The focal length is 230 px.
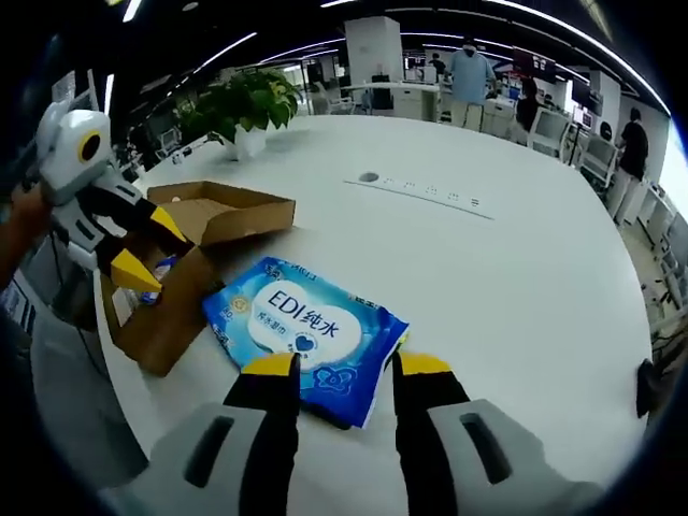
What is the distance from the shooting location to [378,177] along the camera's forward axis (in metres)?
0.434

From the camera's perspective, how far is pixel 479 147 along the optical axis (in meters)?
0.546

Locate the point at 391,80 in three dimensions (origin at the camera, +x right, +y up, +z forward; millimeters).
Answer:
(1058, 3925, 3935)

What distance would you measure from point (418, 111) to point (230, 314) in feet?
10.233

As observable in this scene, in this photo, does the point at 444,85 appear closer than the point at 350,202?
No

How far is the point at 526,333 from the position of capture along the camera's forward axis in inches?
7.15

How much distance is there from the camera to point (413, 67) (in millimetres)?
3703

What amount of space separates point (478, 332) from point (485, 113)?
2762 millimetres

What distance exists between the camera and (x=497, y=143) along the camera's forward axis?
589 mm

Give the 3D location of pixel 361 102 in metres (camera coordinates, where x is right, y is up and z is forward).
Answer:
(0.341, 3.078, 3.869)

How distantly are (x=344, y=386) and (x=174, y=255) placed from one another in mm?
312

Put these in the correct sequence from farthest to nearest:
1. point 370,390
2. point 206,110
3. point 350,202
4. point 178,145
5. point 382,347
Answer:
1. point 178,145
2. point 206,110
3. point 350,202
4. point 382,347
5. point 370,390

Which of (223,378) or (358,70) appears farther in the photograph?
(358,70)

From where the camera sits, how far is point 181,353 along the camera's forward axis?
20.4cm

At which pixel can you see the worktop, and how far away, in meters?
(515,278), 0.233 meters

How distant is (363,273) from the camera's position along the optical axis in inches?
10.66

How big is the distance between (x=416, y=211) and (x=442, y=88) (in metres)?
2.762

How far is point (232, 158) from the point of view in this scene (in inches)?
25.64
